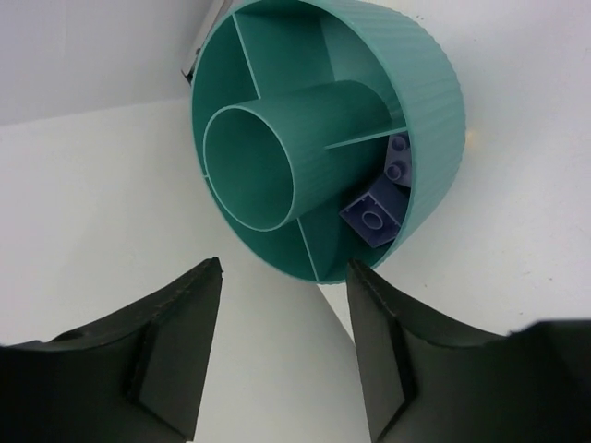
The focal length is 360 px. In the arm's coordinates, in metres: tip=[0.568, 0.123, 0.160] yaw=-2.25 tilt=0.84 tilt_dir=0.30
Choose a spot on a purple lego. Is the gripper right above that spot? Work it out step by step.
Purple lego: pixel (376, 214)
Where the gripper would land: (381, 210)
Offset right in the picture ≈ -0.003 m
Offset up in the picture ≈ -0.003 m
Picture right, in the arm's axes = (cos(yaw), sin(yaw)) = (cos(-2.25), sin(-2.25)) = (-0.628, -0.778)
Picture up, in the arm's axes = (-sin(yaw), cos(yaw)) = (0.778, -0.628)
Move = offset right × picture right + offset up × picture up = -0.003 × (-0.628, -0.778) + (-0.003) × (0.778, -0.628) = (0.000, 0.004) m
Goal = tip + move = (0.568, 0.123) + (0.000, 0.004) = (0.568, 0.127) m
Length of the move = √(0.000² + 0.004²) = 0.004 m
Lined up (within 0.02 m)? 0.004 < 0.02, so yes
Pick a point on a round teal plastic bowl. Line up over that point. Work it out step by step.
Round teal plastic bowl: pixel (305, 85)
Where the gripper would land: (381, 210)
Offset right in the picture ≈ -0.052 m
Offset up in the picture ≈ 0.063 m
Picture right, in the arm's axes = (cos(yaw), sin(yaw)) = (cos(-2.25), sin(-2.25)) = (-0.628, -0.778)
Picture up, in the arm's axes = (-sin(yaw), cos(yaw)) = (0.778, -0.628)
Move = offset right × picture right + offset up × picture up = -0.052 × (-0.628, -0.778) + 0.063 × (0.778, -0.628) = (0.082, 0.001) m
Goal = tip + move = (0.568, 0.123) + (0.082, 0.001) = (0.650, 0.124) m
Length of the move = √(0.082² + 0.001²) = 0.082 m
Lined up already (within 0.02 m)? 0.082 ≥ 0.02, so no
